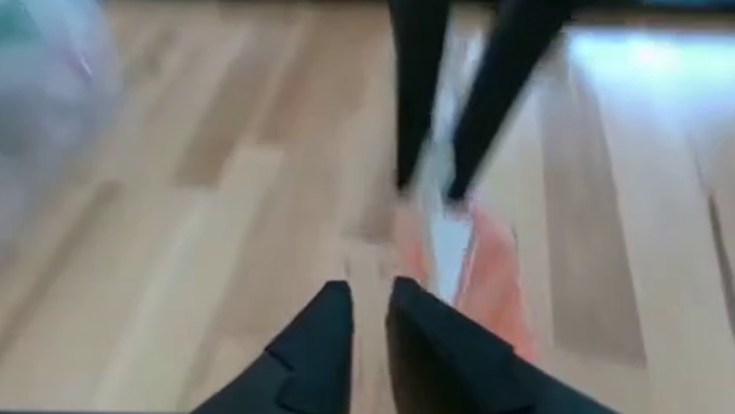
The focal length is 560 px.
Operator: does the point at 646,387 sit further than 50 cm away from the lens
(yes/no)
Robot: no
Operator: Would you say the point at 412,23 lies more than 26 cm from where the camera is? (yes/no)
Robot: no
Operator: Which of the point at 250,233 and the point at 624,142 is the camera farther from?
Robot: the point at 624,142
Operator: How much distance separates the camera from the point at 342,100?
Robot: 44.7 cm
Operator: depth of the point at 708,47
Robot: 48.8 cm
Operator: How distant is the point at 708,47 from the point at 646,387?
Robot: 33.3 cm
Operator: Looking at this photo, what's the depth of the point at 693,57?
Robot: 47.9 cm
